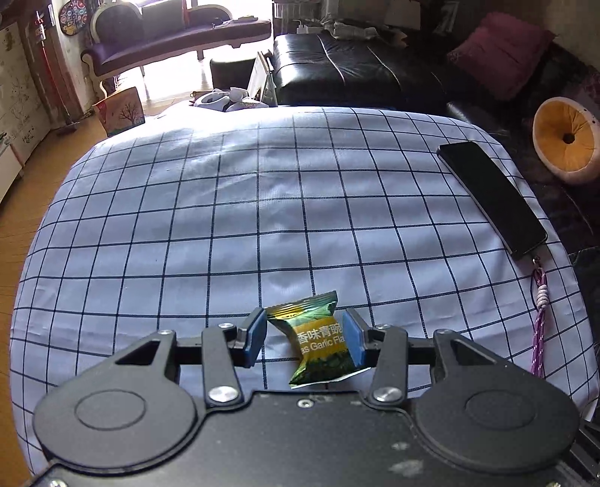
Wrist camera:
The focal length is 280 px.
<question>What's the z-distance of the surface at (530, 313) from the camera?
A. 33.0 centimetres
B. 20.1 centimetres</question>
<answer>B. 20.1 centimetres</answer>
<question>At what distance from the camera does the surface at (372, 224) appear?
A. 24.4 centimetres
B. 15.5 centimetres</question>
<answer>A. 24.4 centimetres</answer>
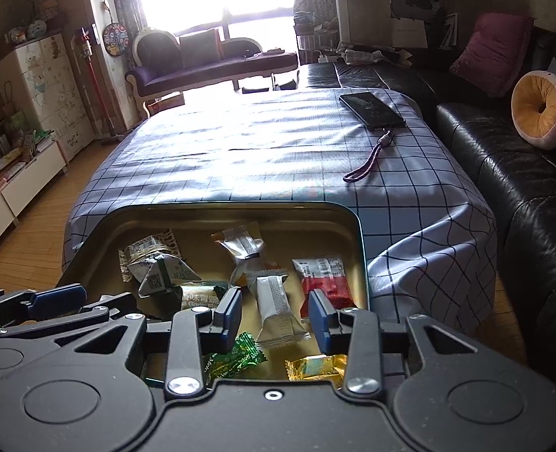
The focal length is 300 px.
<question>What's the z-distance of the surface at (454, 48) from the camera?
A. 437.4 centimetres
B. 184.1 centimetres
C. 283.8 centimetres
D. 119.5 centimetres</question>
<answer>B. 184.1 centimetres</answer>
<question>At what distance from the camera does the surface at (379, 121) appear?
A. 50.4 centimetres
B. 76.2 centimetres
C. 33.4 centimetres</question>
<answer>A. 50.4 centimetres</answer>
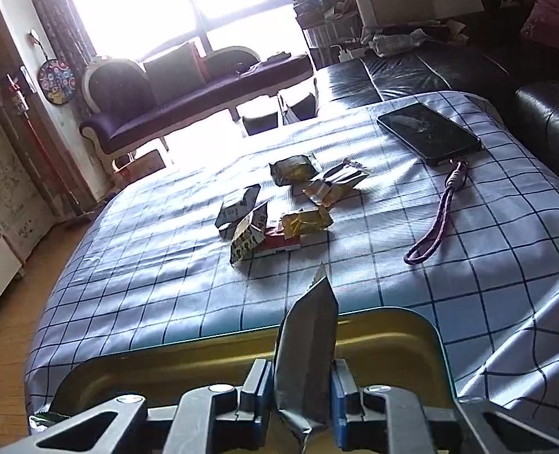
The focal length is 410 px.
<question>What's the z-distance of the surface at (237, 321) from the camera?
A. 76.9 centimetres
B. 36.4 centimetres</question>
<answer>B. 36.4 centimetres</answer>
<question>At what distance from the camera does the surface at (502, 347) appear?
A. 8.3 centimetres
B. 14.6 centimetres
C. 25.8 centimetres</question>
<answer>C. 25.8 centimetres</answer>
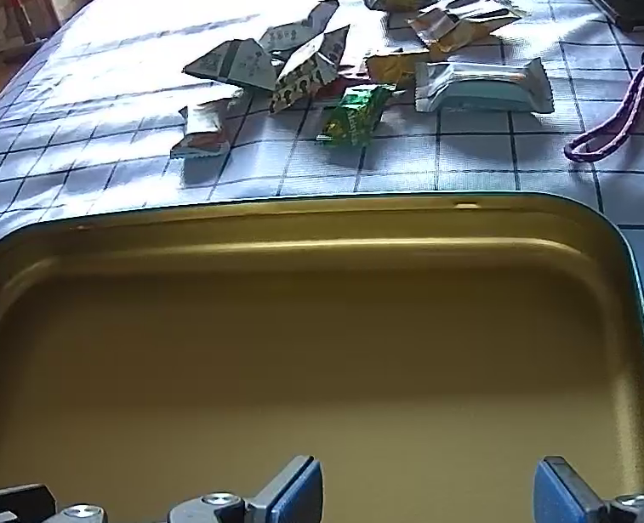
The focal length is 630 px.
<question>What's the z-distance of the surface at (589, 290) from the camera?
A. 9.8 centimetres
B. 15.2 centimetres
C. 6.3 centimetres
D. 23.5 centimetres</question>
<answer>D. 23.5 centimetres</answer>
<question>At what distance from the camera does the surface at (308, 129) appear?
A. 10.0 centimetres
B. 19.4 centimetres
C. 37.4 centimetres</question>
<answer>C. 37.4 centimetres</answer>
